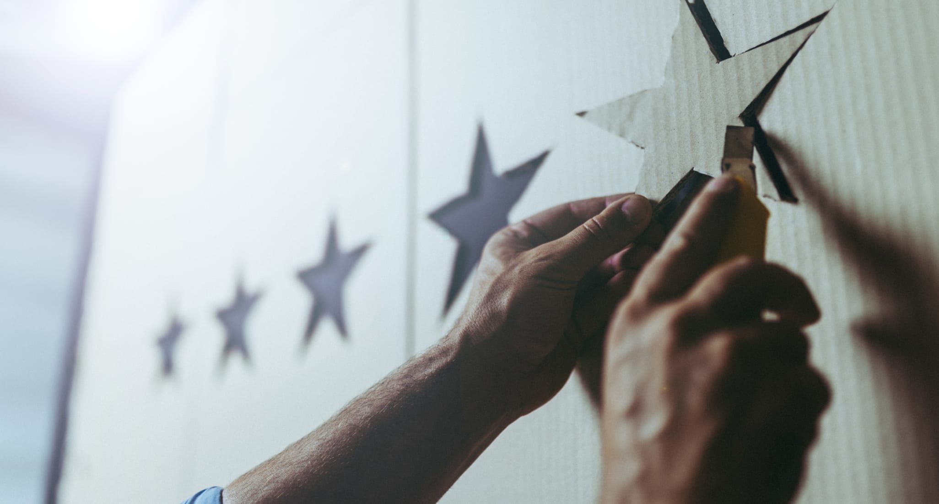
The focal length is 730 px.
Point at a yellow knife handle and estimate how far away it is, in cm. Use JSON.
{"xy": [746, 227], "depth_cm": 49.4}
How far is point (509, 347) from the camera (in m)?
0.712
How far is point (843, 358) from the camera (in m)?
0.564
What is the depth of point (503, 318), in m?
0.706
